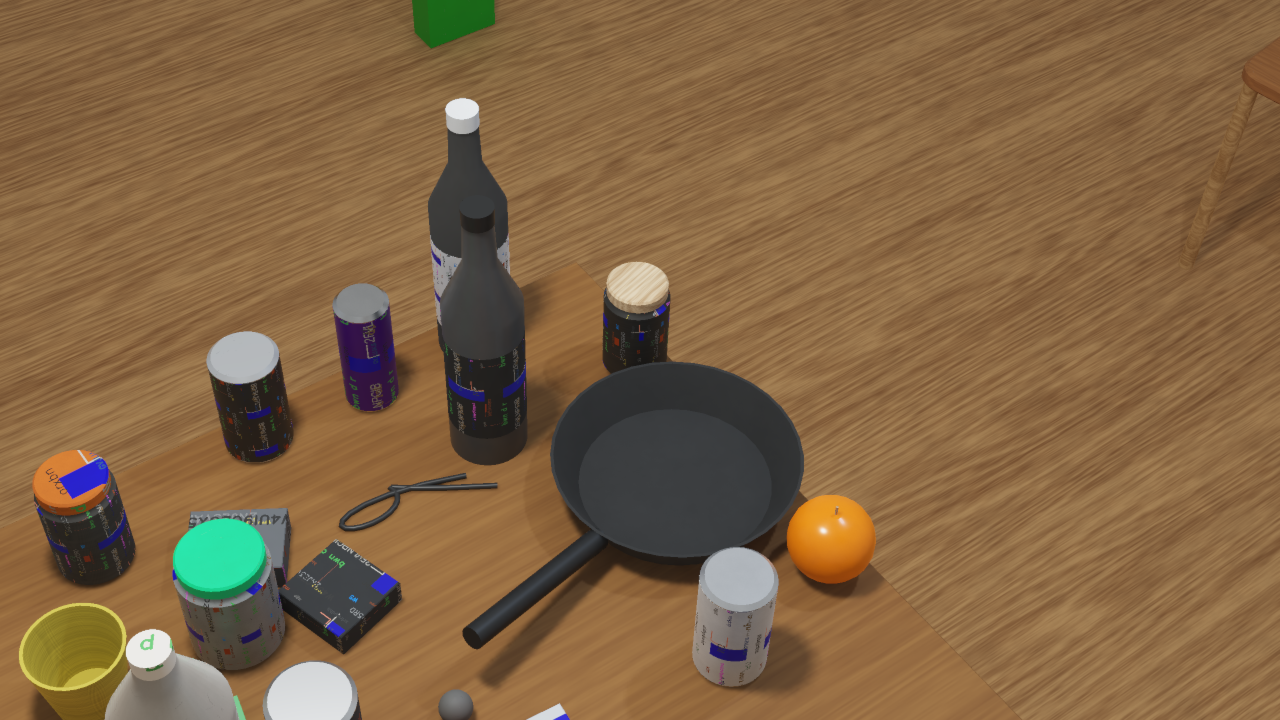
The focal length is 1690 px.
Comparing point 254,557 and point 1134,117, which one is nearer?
point 254,557

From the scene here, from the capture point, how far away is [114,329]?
302.1 centimetres

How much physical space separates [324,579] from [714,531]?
14.24 inches

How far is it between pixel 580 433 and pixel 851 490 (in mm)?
1259

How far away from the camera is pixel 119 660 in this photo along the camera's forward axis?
4.536 feet

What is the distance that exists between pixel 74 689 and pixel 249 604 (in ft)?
0.497

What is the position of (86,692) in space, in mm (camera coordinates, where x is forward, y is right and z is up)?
(1373, -450, -270)

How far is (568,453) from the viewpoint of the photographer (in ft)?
5.312

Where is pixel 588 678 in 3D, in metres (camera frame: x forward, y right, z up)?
(1.476, -0.045, -0.278)

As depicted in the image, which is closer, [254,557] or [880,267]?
[254,557]

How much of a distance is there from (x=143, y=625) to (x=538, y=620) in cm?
35.0

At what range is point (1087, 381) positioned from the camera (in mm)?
3009

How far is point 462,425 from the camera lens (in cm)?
160.3

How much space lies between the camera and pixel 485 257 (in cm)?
146.7

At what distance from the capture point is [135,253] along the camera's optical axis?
3.156 metres

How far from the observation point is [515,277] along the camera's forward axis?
123.77 inches

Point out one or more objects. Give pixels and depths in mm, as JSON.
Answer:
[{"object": "bottle", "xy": [484, 345], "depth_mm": 1513}]

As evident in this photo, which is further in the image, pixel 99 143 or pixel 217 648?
pixel 99 143
